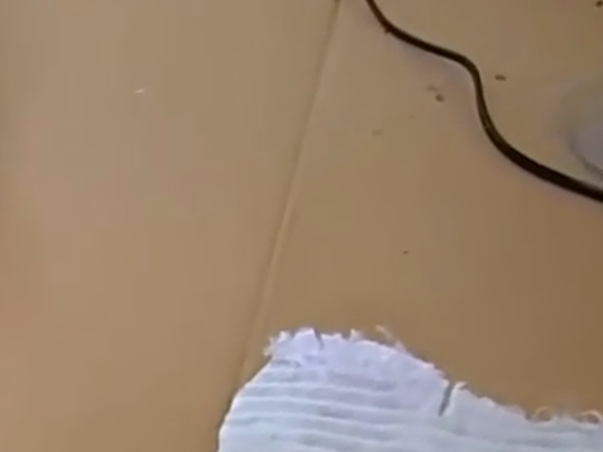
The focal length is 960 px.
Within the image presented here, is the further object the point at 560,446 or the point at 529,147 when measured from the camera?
the point at 529,147

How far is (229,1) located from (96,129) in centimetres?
11.8

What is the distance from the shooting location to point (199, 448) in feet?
1.06

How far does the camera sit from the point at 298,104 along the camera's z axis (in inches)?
18.18

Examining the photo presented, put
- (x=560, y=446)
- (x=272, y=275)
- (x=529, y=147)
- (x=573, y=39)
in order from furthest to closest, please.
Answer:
(x=573, y=39), (x=529, y=147), (x=272, y=275), (x=560, y=446)

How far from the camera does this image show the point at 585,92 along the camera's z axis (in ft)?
1.53

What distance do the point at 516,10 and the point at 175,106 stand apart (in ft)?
0.62

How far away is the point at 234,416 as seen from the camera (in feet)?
1.07

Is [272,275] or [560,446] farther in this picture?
[272,275]

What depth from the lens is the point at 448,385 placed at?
32.9 centimetres

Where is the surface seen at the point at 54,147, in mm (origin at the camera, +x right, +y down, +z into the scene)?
(-110, -35, 431)

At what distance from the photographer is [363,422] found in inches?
12.71

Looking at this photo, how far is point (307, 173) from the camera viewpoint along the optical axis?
0.42m

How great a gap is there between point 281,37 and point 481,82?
0.342 feet

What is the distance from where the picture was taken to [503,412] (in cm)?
32.7

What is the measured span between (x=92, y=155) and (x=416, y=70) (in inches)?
6.37

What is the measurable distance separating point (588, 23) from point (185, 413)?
0.31 meters

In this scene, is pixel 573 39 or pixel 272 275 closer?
pixel 272 275

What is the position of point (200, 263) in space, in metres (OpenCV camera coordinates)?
(-0.041, 0.015, 0.389)

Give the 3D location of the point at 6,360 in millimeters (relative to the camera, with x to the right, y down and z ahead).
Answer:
(-109, 50, 349)

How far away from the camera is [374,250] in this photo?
39.0cm

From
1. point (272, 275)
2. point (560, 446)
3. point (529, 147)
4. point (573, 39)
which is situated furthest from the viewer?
point (573, 39)

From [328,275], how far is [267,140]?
8.7 centimetres
